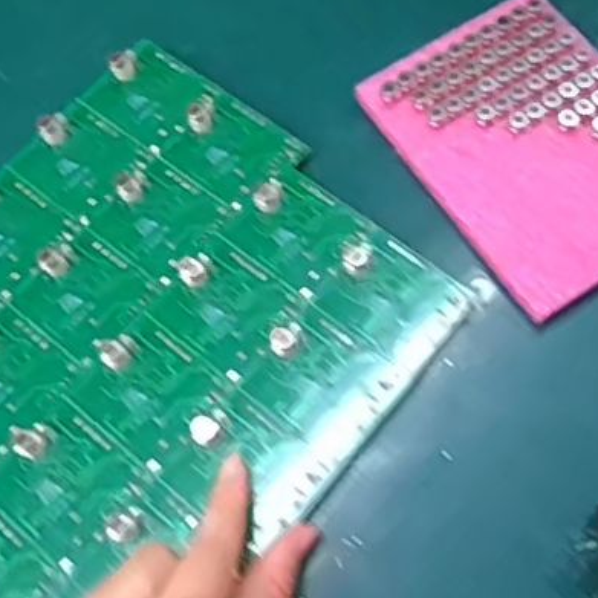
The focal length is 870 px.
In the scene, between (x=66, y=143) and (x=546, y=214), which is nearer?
(x=546, y=214)

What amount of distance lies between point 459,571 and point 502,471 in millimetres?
41

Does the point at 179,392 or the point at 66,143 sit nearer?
the point at 179,392

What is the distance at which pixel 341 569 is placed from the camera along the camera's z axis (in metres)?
0.328

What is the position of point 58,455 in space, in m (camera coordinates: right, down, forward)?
(-0.092, 0.060, 0.353)

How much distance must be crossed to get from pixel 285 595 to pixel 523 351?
0.133 meters

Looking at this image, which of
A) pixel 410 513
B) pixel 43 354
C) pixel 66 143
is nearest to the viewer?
pixel 410 513

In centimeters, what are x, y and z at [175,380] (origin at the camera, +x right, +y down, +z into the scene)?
(-4.8, 3.2, 35.8)

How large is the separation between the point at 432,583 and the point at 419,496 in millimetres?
32

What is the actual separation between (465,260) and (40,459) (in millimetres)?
190

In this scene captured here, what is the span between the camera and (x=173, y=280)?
37.8 centimetres

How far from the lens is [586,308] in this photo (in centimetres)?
35.6

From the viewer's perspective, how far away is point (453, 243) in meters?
0.377

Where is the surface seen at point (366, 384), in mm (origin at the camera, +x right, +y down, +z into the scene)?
(28, 34, 349)

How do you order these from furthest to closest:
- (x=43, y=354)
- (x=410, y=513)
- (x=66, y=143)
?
(x=66, y=143) > (x=43, y=354) > (x=410, y=513)

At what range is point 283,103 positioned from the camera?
412mm

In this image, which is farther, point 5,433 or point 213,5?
point 213,5

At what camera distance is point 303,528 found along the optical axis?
0.328 meters

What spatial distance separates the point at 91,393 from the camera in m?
0.362

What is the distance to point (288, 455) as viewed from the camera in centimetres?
34.1

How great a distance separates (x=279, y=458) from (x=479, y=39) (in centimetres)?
21.4

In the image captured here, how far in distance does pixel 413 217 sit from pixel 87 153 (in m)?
0.153

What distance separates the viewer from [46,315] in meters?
0.380
